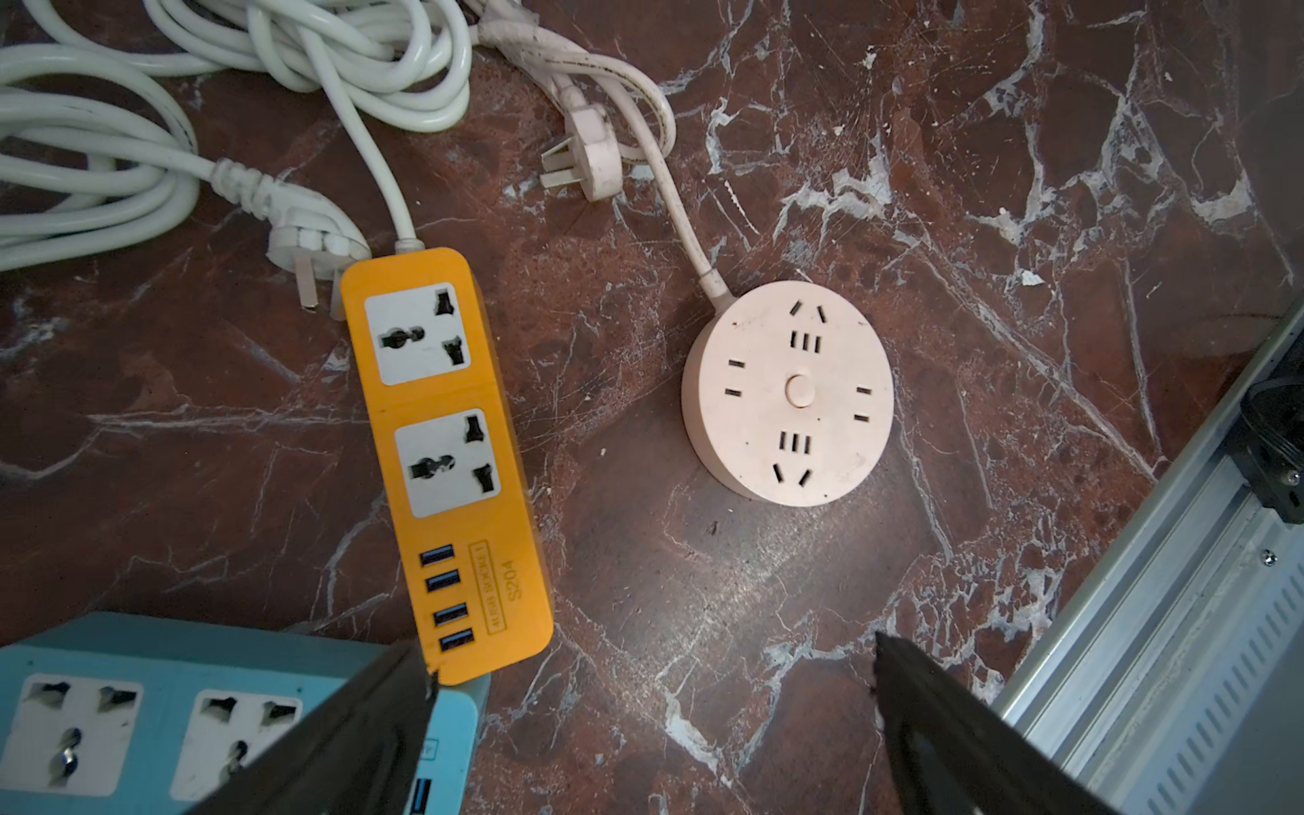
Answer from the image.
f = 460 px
The blue power strip at (147, 663) lies at a distance from the orange socket strip at (414, 307) of about 15 centimetres.
Seen from the camera, the blue power strip at (147, 663) lies at a depth of 16 centimetres.
Tip to tip, the orange socket strip at (414, 307) measures about 16 centimetres.
